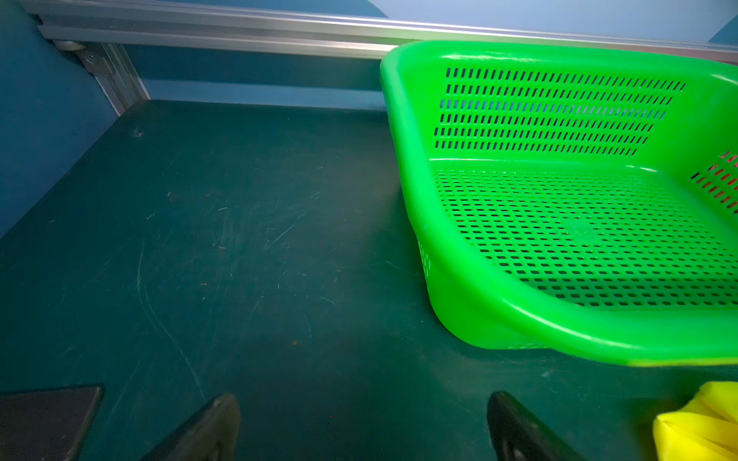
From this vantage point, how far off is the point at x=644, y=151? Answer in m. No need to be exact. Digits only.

0.31

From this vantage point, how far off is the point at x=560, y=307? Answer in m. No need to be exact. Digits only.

0.08

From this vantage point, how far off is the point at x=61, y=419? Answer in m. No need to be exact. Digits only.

0.14

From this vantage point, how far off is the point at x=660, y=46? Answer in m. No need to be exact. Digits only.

0.32

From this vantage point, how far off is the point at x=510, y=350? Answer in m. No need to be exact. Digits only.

0.17

